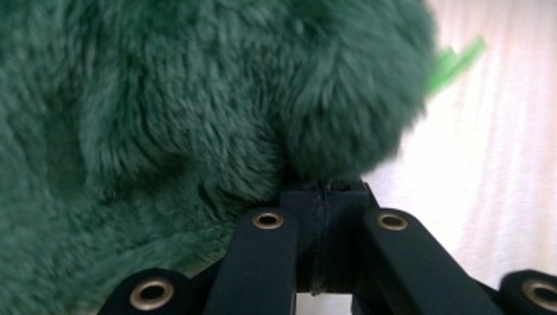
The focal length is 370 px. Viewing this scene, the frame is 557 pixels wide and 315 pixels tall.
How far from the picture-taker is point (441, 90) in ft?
0.465

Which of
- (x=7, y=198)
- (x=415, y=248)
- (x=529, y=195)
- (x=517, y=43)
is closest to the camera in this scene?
(x=415, y=248)

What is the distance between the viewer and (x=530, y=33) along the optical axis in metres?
0.160

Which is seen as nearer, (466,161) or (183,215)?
(183,215)

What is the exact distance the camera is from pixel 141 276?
6.0 cm

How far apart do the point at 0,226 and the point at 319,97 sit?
0.081m

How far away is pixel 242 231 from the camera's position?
0.232 ft

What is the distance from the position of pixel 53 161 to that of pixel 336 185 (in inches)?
2.71

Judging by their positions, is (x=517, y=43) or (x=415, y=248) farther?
(x=517, y=43)

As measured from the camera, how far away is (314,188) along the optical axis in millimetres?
83

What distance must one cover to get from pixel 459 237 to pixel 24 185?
127 millimetres

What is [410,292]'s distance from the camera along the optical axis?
0.055 metres

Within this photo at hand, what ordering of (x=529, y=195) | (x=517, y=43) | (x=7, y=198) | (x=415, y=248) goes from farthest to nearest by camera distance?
(x=517, y=43), (x=529, y=195), (x=7, y=198), (x=415, y=248)

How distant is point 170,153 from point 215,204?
1.7 cm

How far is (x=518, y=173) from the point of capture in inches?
5.28

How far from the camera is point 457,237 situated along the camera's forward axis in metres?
0.122

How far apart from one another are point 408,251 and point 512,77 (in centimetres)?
12.3

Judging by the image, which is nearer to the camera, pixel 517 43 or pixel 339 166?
pixel 339 166

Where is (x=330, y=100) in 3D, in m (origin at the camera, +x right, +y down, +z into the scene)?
(0.011, -0.012, 0.079)

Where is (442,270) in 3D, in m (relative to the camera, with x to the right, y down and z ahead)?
(0.026, 0.018, 0.060)

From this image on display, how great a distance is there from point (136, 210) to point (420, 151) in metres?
0.096

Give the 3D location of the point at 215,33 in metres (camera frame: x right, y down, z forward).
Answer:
(-0.014, -0.028, 0.080)

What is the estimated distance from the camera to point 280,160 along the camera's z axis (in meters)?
0.088
